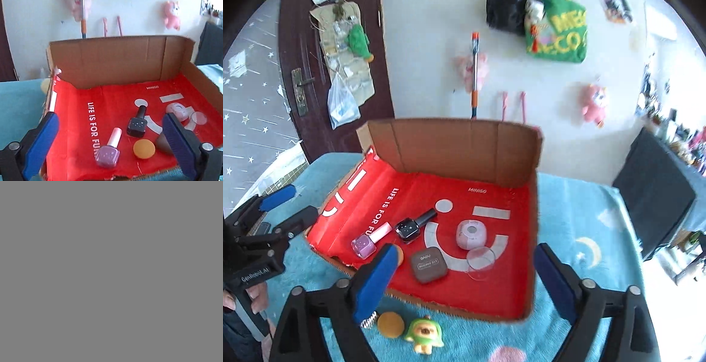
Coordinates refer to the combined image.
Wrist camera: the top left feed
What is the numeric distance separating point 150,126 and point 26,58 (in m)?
1.301

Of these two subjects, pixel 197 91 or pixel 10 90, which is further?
pixel 10 90

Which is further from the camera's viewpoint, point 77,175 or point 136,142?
point 136,142

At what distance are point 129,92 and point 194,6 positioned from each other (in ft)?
4.029

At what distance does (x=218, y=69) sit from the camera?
49.9cm

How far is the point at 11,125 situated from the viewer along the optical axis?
29.2 centimetres

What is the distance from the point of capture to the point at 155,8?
3.552 feet

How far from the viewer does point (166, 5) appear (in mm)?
1037

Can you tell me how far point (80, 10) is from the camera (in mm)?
950

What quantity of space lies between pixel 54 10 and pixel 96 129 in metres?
1.068

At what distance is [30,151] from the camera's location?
6.9 centimetres

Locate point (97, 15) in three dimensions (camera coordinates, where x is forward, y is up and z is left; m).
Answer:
(1.073, 0.566, 0.106)

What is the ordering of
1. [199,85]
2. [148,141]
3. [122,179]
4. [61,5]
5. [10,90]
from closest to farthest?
[122,179], [148,141], [199,85], [10,90], [61,5]

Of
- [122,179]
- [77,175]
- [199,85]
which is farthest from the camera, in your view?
[199,85]

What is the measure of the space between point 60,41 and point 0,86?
0.274 metres

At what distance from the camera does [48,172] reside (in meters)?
0.183

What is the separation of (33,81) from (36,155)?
41.0 centimetres

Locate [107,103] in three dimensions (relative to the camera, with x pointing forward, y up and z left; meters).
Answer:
(0.356, -0.029, 0.010)

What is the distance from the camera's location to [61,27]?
1106 millimetres

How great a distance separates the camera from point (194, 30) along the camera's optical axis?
122.9 centimetres

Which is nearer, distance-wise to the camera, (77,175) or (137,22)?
(77,175)

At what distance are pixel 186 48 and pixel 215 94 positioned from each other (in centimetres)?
15.5

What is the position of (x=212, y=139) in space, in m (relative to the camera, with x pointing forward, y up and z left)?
(0.264, -0.109, -0.212)
